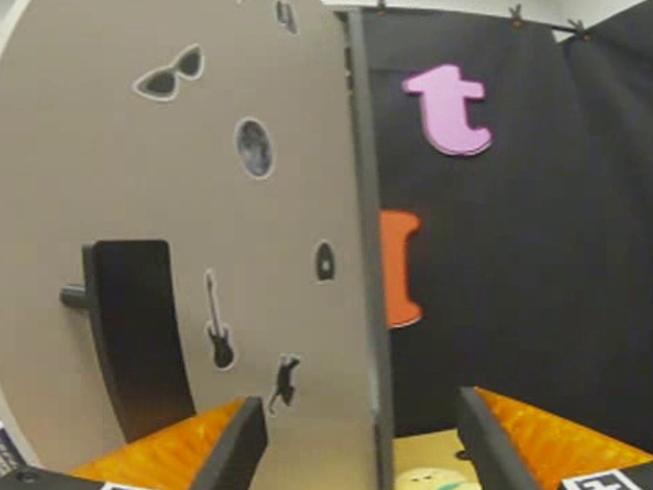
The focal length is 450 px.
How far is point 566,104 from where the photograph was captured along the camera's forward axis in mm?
961

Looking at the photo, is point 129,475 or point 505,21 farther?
point 505,21

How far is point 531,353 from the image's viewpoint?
3.139 ft

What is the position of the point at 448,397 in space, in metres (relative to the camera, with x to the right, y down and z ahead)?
(0.278, 0.406, 0.955)

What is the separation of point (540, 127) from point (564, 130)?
7.2 centimetres

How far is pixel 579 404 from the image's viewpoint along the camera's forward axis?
938 mm

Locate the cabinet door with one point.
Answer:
[151, 189]

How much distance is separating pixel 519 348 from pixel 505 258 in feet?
0.818

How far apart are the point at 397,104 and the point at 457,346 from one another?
0.640m

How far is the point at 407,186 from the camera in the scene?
950 millimetres

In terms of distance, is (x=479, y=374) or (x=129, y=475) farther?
(x=479, y=374)

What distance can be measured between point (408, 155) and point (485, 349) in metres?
0.534

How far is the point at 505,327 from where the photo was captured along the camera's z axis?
956 mm

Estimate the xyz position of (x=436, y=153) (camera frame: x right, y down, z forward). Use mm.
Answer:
(240, -232, 953)

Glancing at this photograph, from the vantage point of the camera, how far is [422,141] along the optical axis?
952 mm

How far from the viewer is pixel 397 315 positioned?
0.946 metres

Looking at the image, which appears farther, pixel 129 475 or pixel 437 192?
pixel 437 192

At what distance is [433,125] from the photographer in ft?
3.136
